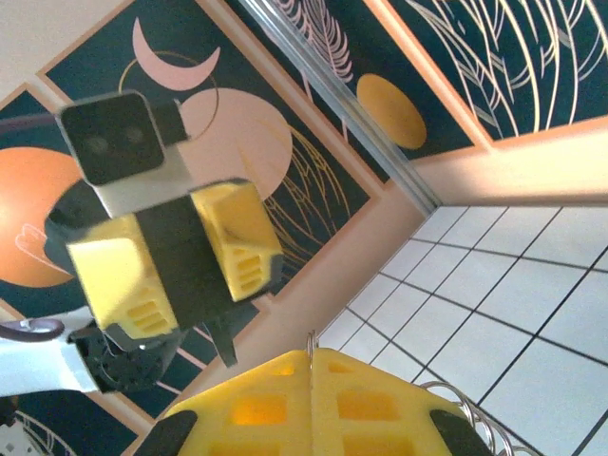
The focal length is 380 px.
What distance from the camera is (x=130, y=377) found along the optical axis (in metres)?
0.28

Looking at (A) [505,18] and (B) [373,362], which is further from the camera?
(B) [373,362]

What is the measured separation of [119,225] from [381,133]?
0.74 metres

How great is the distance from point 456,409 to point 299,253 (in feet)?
2.48

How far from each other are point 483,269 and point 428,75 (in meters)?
0.31

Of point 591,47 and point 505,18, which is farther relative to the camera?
point 505,18

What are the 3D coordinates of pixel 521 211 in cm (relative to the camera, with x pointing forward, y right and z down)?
(59.0, 34.4, -3.3)

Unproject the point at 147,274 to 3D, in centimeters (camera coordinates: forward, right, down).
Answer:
(12.3, -5.1, 1.4)

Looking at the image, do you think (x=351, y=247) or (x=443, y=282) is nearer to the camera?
(x=443, y=282)

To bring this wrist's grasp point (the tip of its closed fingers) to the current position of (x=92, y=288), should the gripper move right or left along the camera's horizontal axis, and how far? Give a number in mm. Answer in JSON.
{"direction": "left", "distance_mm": 77}

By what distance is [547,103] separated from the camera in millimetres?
454

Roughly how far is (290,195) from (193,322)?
0.63m

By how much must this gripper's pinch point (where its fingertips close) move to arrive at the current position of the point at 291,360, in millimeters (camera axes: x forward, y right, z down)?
(-10, -5, -6)

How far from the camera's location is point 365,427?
0.193ft

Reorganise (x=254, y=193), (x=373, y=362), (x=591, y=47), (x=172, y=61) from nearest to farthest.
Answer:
(x=254, y=193)
(x=591, y=47)
(x=373, y=362)
(x=172, y=61)

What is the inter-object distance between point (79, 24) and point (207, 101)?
262 mm

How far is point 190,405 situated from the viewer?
0.216 feet

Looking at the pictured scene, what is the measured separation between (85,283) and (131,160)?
8.7cm

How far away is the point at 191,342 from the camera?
771 millimetres

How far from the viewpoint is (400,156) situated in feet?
2.71

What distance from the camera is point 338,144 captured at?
0.82 meters

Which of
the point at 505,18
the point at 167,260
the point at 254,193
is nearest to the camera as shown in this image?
the point at 254,193

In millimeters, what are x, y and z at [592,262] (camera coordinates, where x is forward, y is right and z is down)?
(423, 328, 35)

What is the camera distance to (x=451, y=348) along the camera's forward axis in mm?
483

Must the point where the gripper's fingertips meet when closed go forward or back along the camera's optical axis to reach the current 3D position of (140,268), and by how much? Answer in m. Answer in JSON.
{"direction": "forward", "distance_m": 0.030}

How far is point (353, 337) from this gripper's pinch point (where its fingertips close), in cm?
60.8

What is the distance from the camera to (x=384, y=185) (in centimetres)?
85.4
